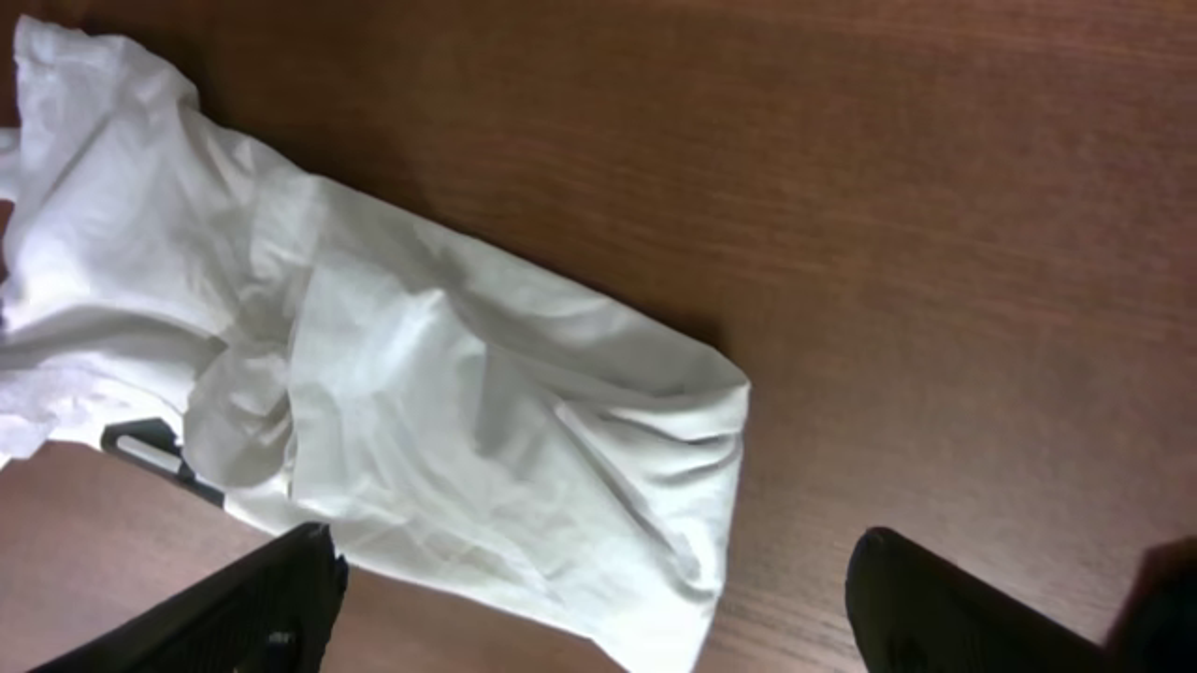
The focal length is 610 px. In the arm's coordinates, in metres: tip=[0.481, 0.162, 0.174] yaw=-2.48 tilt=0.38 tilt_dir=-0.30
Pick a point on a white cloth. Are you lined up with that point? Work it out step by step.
White cloth: at (408, 391)
Spot straight below the gripper: (683, 369)
Gap right in the picture ≈ -0.114 m
Gap up in the picture ≈ -0.010 m
Picture right, in the arm's axes = (cos(yaw), sin(yaw)) = (cos(-2.48), sin(-2.48)) = (-0.789, -0.614)
Picture up, in the arm's axes = (-sin(yaw), cos(yaw)) = (0.614, -0.789)
Move = gap right × picture right + gap up × picture up = -0.114 × (-0.789, -0.614) + (-0.010) × (0.614, -0.789) = (0.084, 0.078) m
Goal = tip + move = (0.481, 0.162) + (0.084, 0.078) = (0.565, 0.240) m
Distance to move = √(0.084² + 0.078²) = 0.115 m
Lined up (within 0.02 m)? 0.115 ≥ 0.02, so no
